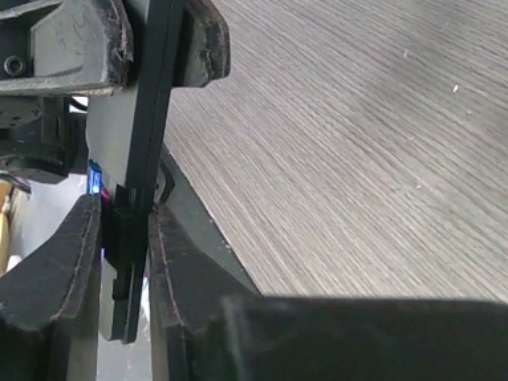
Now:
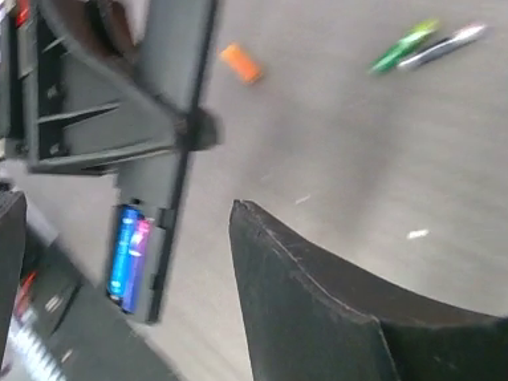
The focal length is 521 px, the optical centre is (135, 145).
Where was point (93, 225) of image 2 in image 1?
[188, 119]
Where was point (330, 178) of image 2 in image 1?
[502, 60]
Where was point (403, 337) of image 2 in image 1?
on the gripper
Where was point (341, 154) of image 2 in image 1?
out of view
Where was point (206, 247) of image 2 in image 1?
[309, 153]
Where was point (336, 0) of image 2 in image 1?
out of view
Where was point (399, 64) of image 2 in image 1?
out of view
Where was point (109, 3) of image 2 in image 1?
out of view
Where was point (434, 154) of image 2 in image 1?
out of view
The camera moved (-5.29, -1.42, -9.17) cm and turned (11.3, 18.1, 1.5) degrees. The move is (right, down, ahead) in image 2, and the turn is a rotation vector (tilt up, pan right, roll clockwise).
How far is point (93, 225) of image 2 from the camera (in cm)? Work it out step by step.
Match in image 1: (188, 119)
Lens distortion: small
Without the rotation = (188, 119) rotated by (-11.3, -18.1, -1.5) degrees = (21, 224)
Disparity in x = 21 - 93 = -72 px
Pixels from centre = 21 - 135 = -114 px
Depth = (focal length × move right - pixels from centre × move ahead) / disparity = (521 × (-5.29) - (-114) × (-9.17)) / (-72) = (-2756.09 - 1045.38) / (-72) = -3801.47 / (-72) = 52.8 cm
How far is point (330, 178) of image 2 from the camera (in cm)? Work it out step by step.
Match in image 1: (502, 60)
Lens distortion: too large to triangulate
Depth ≈ 35.7 cm
